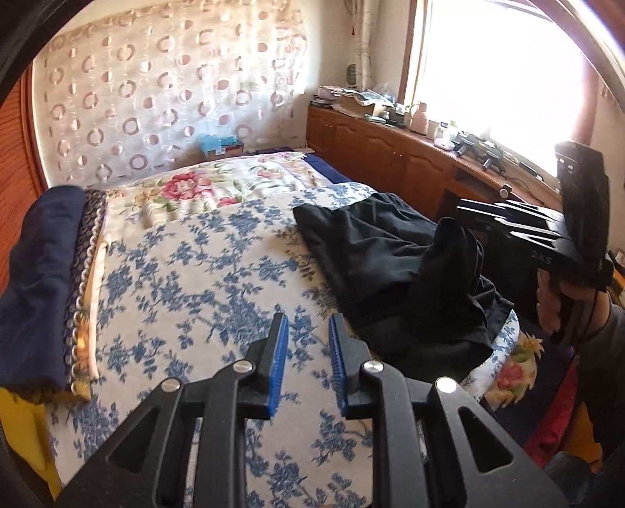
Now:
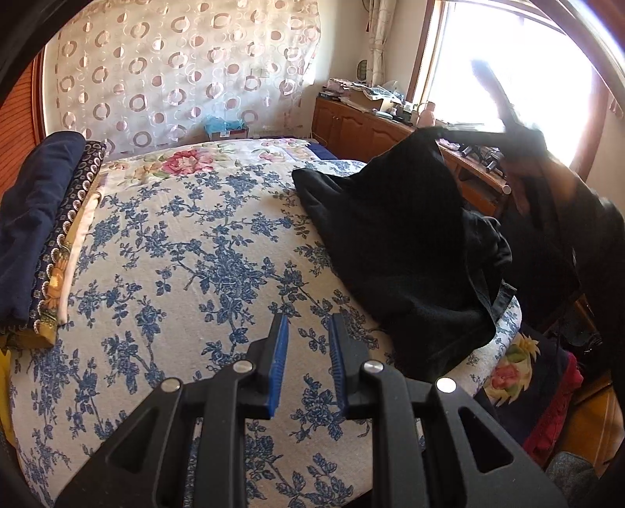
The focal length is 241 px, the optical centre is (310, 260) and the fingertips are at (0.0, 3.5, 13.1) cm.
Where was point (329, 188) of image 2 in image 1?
[329, 225]
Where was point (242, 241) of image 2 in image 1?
[253, 289]
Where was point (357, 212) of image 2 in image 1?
[357, 250]
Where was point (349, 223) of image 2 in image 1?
[351, 262]
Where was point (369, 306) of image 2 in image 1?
[373, 344]
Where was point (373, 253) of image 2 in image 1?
[374, 292]
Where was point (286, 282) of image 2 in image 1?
[297, 327]
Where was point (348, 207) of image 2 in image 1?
[349, 245]
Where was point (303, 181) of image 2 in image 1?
[304, 219]
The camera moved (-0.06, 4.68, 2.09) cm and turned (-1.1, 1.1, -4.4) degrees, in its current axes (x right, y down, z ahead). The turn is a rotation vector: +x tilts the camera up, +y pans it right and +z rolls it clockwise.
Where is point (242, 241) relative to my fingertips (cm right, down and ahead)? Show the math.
Same point in image 1: (253, 289)
Lens distortion: small
Without the rotation = (253, 289) rotated by (1.1, -1.1, 4.4) degrees = (246, 280)
Parallax in y = 280 - 241 = 39 px
Pixels from centre = 280 - 260 = 20 px
Depth = (focal length * move down - pixels from centre * move ahead) / parallax = (241 * 4.68 - 20 * 2.09) / 39 = (1127.88 - 41.8) / 39 = 1086.08 / 39 = 27.8 cm
Right of the camera ~ -8.1 cm
Down from the camera ~ -2.2 cm
From the fingertips = (right, down, depth) - fingertips = (-8.1, -2.2, 27.8) - (0.0, 3.5, 13.1) = (-8.1, -5.7, 14.7) cm
Between the fingers? no
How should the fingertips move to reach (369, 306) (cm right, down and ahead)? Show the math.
Same point in image 1: (373, 344)
Lens distortion: too large to triangulate
Estimated depth ~ 22.4 cm
Right of the camera ~ 5.7 cm
Down from the camera ~ 4.5 cm
From the fingertips = (right, down, depth) - fingertips = (5.7, 4.5, 22.4) - (0.0, 3.5, 13.1) = (5.7, 1.0, 9.3) cm
Between the fingers? no
